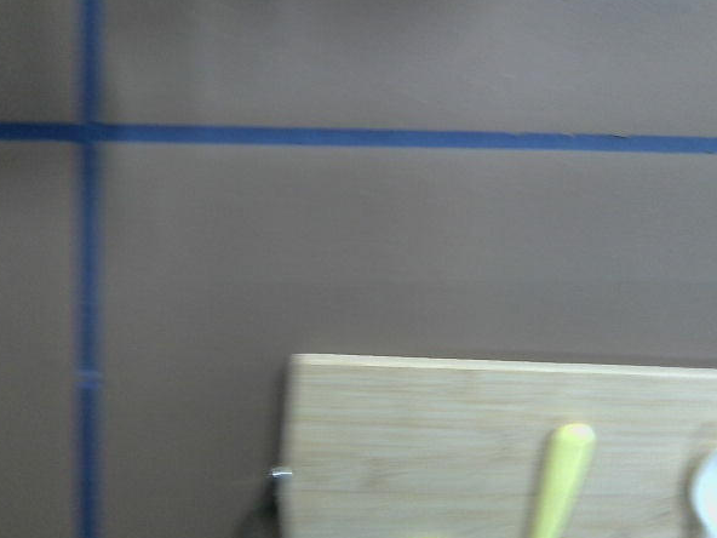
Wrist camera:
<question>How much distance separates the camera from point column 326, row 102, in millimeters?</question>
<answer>Roughly 317 millimeters from the viewpoint.</answer>
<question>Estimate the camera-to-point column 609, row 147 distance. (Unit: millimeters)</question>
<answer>Depth: 335 millimeters.</answer>
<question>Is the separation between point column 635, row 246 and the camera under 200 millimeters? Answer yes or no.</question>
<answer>no</answer>
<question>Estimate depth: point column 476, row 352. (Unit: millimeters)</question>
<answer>Somewhere near 336 millimeters.</answer>
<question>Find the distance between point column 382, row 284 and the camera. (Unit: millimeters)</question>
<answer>Maybe 328 millimeters.</answer>
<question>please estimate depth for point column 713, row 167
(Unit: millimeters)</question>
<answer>That's 342 millimeters.</answer>
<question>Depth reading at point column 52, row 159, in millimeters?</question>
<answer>Somewhere near 305 millimeters.</answer>
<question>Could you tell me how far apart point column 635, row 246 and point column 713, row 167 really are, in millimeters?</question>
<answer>Close to 68 millimeters.</answer>
